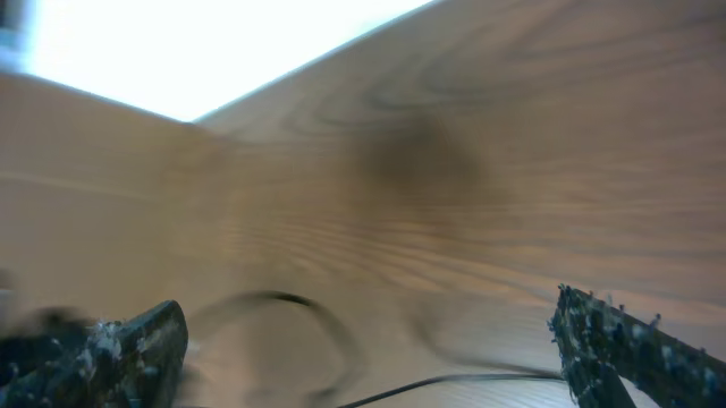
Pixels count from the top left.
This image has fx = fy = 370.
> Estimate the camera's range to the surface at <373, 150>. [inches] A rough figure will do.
19in.
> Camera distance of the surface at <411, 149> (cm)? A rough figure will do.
44cm.
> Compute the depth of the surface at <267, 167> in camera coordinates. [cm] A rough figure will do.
68cm.
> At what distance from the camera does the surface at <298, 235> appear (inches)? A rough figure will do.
22in.
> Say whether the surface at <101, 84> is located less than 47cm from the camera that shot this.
No.
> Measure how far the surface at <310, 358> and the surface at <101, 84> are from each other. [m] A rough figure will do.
0.76m.
